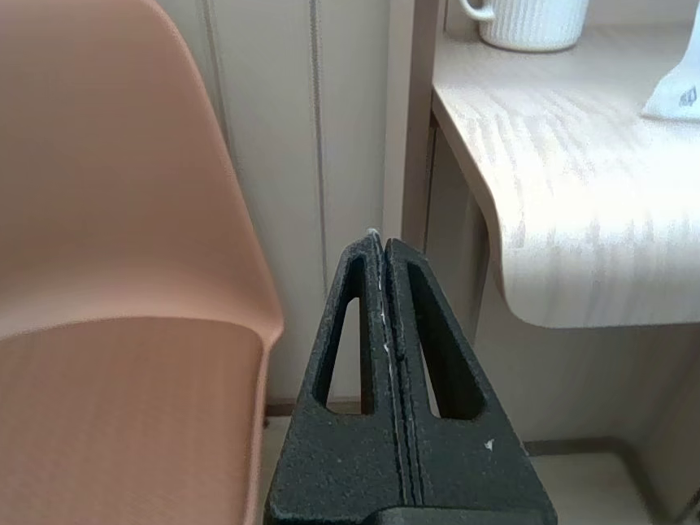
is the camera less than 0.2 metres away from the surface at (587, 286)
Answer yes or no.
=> No.
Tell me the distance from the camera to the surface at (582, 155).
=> 0.329 metres.
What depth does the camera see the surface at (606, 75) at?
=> 0.418 metres.
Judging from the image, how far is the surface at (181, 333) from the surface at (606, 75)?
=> 0.538 metres.
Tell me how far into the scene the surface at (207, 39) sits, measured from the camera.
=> 0.576 metres.
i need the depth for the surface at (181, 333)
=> 0.668 metres.
